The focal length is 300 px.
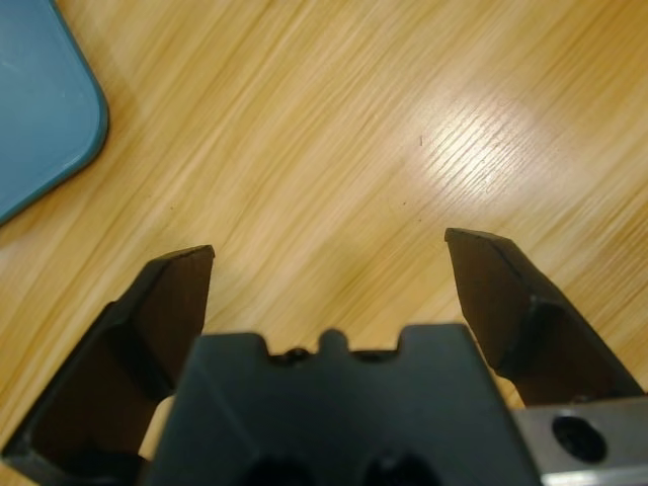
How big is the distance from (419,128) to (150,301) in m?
0.164

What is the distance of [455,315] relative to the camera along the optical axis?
0.637ft

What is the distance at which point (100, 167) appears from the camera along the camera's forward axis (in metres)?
0.186

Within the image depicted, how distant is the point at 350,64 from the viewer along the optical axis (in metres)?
0.170

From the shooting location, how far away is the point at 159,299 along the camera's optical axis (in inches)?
3.24

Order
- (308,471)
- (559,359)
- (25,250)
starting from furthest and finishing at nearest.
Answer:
(25,250), (559,359), (308,471)

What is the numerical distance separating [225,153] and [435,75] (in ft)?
0.426

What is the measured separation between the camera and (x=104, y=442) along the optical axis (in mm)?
65

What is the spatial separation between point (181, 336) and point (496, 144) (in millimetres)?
188

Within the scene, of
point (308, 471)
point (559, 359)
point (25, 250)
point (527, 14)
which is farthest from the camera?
point (25, 250)

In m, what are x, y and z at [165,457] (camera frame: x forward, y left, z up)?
(0.042, 0.023, -0.027)

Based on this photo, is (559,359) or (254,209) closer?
(559,359)

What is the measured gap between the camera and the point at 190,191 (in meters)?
0.186

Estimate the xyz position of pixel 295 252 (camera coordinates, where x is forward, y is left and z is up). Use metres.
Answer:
(0.191, 0.023, 0.006)

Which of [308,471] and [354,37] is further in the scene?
[354,37]

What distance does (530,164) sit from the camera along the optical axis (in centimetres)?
17.6

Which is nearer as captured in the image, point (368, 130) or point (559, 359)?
point (559, 359)

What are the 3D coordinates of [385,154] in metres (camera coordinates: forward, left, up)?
(0.178, -0.032, 0.064)

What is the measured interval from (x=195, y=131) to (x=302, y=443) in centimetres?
18.9

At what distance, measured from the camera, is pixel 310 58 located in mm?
170

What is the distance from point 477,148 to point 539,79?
0.161 ft

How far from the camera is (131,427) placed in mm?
74

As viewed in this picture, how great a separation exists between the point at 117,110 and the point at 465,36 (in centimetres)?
20.6
